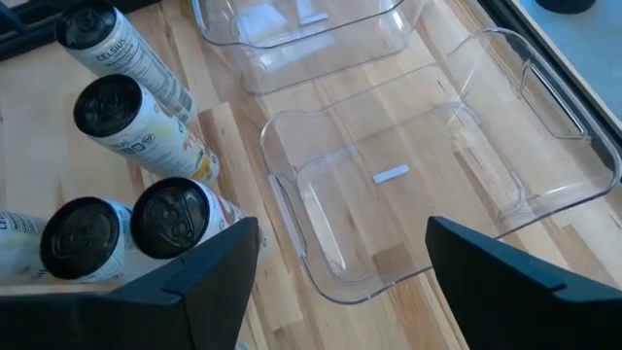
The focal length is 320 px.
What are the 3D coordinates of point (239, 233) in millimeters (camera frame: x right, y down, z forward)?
(-22, 17, 89)

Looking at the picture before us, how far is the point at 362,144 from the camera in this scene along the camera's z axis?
0.375 m

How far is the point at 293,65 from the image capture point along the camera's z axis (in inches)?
16.26

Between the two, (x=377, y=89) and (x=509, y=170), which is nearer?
(x=509, y=170)

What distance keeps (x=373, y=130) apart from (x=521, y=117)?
0.564 ft

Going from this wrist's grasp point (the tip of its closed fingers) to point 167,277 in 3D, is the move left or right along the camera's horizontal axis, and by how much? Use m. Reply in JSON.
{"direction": "left", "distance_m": 0.041}

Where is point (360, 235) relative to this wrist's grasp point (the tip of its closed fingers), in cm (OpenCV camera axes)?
(3.7, 4.7, 23.2)

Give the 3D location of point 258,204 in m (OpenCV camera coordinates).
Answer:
(-0.067, 0.034, 0.364)

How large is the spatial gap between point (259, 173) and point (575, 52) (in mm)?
1616

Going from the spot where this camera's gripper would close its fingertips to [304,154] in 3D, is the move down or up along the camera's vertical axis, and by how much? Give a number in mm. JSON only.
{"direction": "up", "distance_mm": 43}

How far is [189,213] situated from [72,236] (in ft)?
0.265

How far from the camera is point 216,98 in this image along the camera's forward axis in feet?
1.365

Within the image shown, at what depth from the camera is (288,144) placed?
1.263 ft

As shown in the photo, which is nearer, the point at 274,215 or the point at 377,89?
the point at 274,215

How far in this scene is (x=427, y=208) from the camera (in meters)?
0.344

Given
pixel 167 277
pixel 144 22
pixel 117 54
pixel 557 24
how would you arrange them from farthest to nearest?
pixel 557 24
pixel 144 22
pixel 117 54
pixel 167 277

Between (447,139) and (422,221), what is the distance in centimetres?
10.3

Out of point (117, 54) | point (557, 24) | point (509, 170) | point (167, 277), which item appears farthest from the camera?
point (557, 24)

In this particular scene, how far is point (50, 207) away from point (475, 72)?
55.7 centimetres

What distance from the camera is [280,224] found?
355mm

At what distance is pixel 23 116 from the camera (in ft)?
1.440

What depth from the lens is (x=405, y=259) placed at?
0.329 m

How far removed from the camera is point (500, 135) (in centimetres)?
36.2

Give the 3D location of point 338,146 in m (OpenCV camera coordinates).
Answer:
(0.027, -0.034, 0.378)

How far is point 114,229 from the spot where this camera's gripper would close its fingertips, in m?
0.175

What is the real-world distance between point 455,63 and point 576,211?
0.708 feet

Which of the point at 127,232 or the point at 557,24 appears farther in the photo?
the point at 557,24
